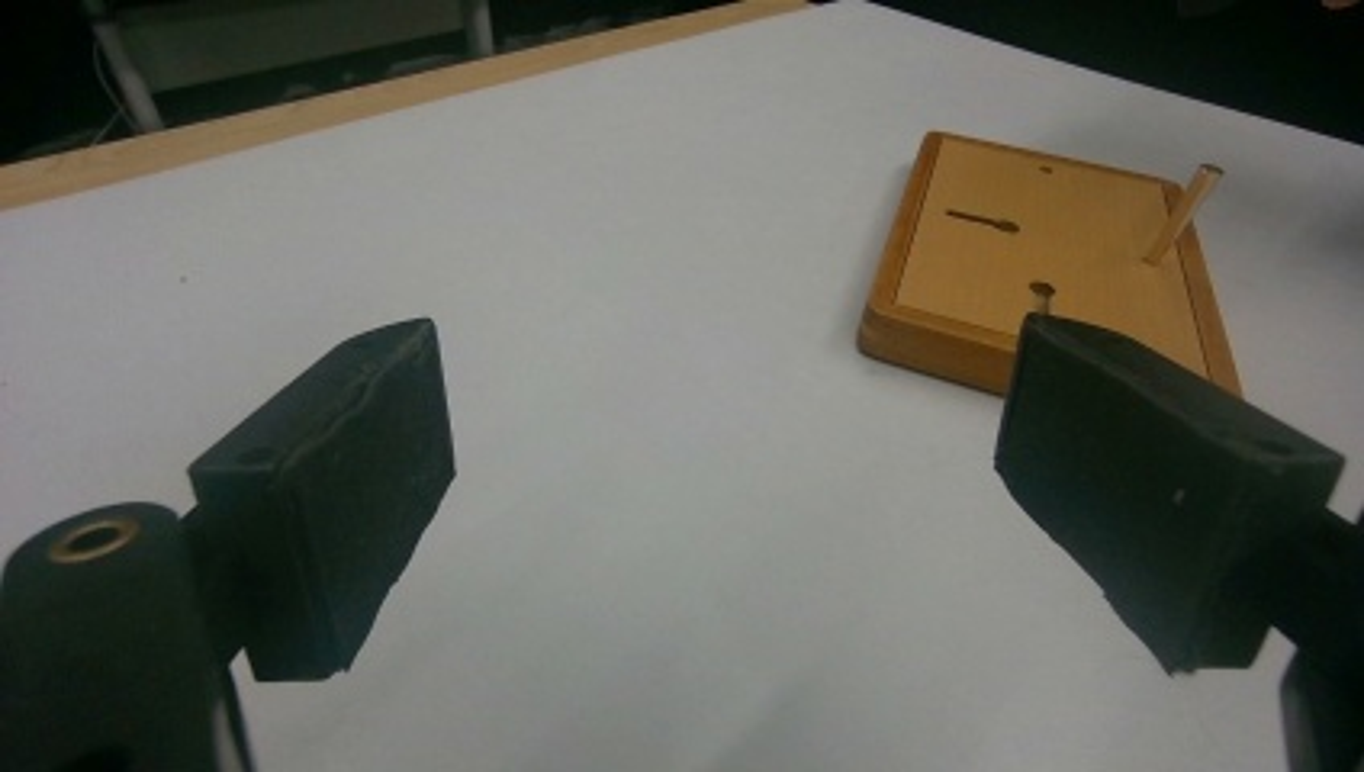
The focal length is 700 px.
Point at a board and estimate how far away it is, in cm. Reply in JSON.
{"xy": [1043, 262], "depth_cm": 27.5}
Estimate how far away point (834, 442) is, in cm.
22.7
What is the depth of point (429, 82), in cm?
43.3
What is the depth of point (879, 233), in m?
0.325
